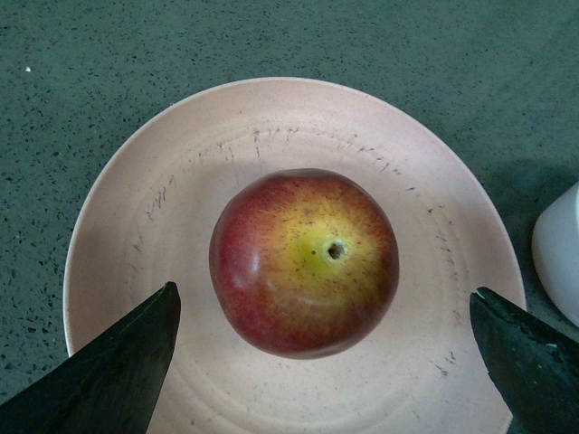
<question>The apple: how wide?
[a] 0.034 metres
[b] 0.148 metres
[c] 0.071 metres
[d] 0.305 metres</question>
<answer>c</answer>
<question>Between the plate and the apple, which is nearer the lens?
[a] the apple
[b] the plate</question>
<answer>a</answer>
